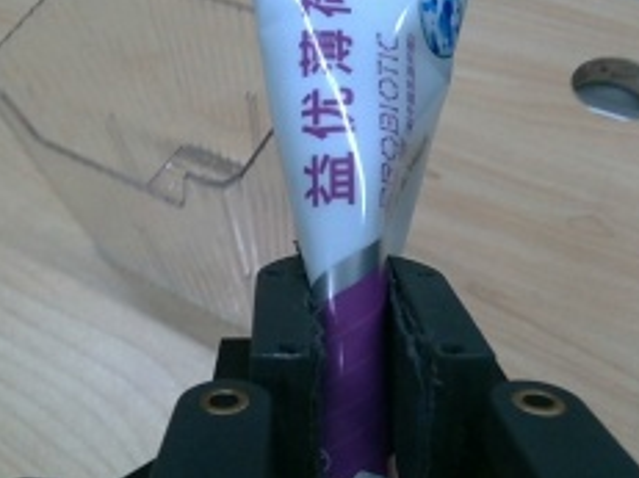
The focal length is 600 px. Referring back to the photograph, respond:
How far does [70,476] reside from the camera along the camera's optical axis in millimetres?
225

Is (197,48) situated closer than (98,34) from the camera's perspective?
No

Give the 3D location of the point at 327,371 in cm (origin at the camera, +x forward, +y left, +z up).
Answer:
(9.0, -0.1, -2.0)

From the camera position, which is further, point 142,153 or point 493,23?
point 493,23

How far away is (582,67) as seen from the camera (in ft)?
1.152

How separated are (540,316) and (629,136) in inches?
4.83

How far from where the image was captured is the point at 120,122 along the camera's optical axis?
275 millimetres

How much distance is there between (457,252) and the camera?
281mm

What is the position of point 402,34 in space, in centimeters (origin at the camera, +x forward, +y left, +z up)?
(9.5, -1.3, 3.1)

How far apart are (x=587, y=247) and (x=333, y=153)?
224 mm

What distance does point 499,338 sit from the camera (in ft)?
0.837

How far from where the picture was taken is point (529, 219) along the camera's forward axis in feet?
0.952

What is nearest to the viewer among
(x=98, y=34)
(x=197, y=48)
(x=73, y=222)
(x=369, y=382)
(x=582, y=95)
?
(x=369, y=382)

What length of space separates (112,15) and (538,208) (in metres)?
0.210

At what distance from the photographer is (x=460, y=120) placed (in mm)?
330

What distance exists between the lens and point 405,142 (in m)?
0.097

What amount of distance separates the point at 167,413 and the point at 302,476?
0.581 feet

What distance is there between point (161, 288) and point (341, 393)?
0.199 m

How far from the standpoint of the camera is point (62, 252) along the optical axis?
0.939ft

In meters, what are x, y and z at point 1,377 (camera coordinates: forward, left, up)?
(0.248, 0.137, -0.059)

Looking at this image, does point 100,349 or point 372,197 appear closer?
point 372,197

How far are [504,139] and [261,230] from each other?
0.559ft

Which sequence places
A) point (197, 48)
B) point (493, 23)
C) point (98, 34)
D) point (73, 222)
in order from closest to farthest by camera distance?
1. point (98, 34)
2. point (197, 48)
3. point (73, 222)
4. point (493, 23)
